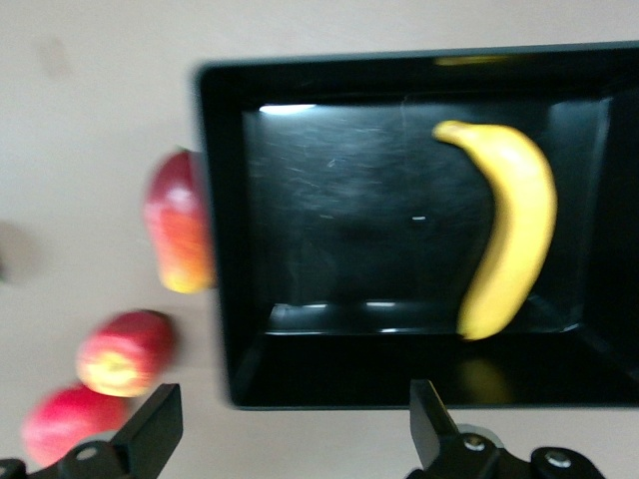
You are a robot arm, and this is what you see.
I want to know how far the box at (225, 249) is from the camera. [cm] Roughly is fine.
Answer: 29 cm
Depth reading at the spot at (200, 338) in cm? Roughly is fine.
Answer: 39 cm
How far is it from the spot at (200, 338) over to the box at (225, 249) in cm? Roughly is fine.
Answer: 14 cm
